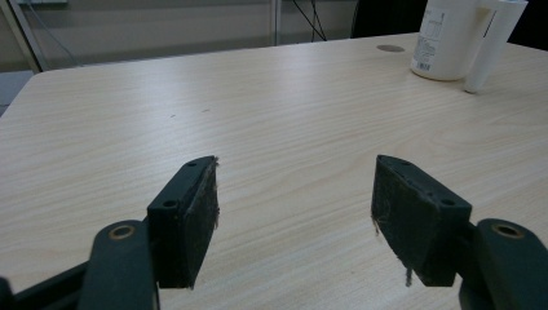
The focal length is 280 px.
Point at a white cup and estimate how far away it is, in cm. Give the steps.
Position in the image: (467, 27)
Edges: (422, 21), (502, 48)
Span in pixels = √((502 − 422)² + (48 − 21)²) = 84 px
Actual span ≈ 9.3 cm
Depth = focal length × actual span ÷ span in pixels = 280 × 9.3 ÷ 84 = 31.0 cm
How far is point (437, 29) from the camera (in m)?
0.335
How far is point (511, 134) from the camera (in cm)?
25.9
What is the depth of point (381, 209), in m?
0.100
